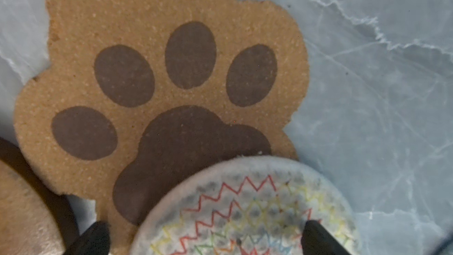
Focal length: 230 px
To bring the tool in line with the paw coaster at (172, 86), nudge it left.
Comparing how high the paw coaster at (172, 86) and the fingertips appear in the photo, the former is higher.
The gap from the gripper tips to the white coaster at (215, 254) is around 1 cm.
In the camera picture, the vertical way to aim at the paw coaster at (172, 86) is up.
